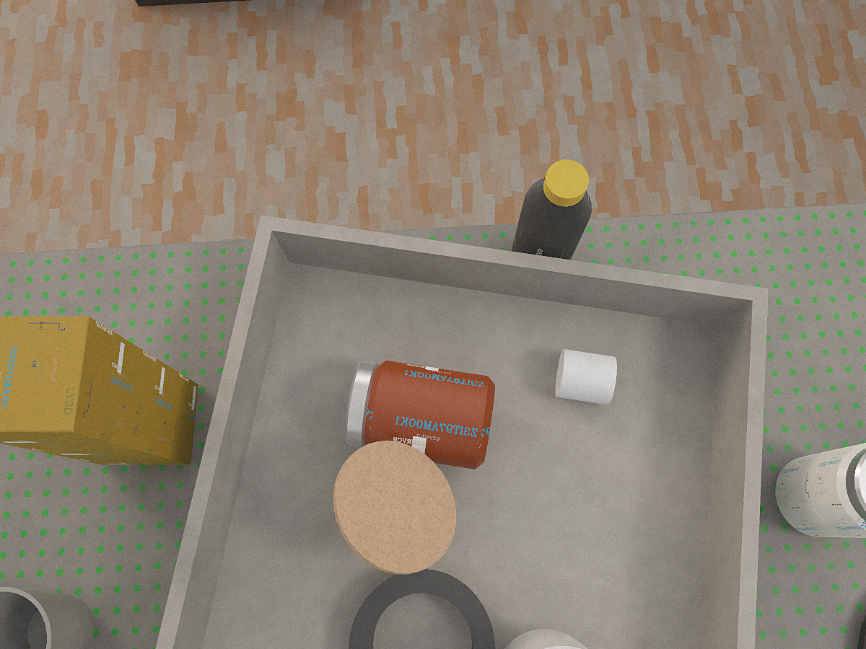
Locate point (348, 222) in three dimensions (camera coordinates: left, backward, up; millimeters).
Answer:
(189, -1662, 229)

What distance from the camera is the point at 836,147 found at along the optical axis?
66.95 inches

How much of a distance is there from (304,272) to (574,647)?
0.370 m

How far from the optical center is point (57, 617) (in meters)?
0.512

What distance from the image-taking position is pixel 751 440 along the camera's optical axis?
0.537 metres

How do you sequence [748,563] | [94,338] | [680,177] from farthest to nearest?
[680,177] → [748,563] → [94,338]

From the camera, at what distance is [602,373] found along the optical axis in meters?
0.585

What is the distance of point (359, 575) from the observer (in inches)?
22.93

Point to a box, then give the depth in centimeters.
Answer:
(91, 394), 43.6 centimeters

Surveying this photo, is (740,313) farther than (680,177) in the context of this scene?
No

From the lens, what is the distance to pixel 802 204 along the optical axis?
166.3 cm

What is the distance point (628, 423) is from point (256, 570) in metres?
0.322

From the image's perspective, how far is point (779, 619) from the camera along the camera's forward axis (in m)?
0.573

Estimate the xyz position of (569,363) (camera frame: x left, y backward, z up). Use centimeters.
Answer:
(-10.9, -58.7, -3.1)

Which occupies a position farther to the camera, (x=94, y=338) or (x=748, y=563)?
(x=748, y=563)

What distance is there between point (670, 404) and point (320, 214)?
1.187 m

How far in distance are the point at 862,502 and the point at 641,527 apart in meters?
0.164

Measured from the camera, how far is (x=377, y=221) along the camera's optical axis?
166.2 cm

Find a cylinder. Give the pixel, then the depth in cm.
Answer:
(586, 376), 58.4 cm
